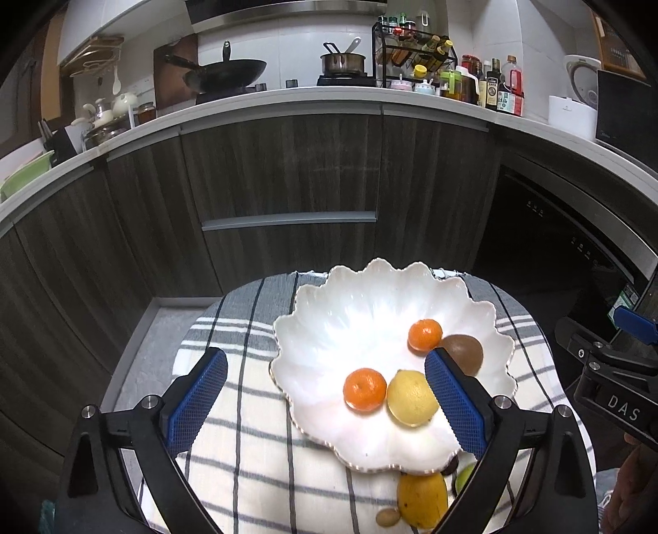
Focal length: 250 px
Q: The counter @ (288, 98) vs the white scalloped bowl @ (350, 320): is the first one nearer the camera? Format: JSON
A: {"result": false}
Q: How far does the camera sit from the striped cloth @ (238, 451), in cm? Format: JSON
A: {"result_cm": 21.8}
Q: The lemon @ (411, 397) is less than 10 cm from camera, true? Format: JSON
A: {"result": false}
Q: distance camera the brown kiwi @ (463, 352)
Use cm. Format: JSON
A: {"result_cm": 25.0}
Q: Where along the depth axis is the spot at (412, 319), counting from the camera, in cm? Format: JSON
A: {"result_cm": 35.0}
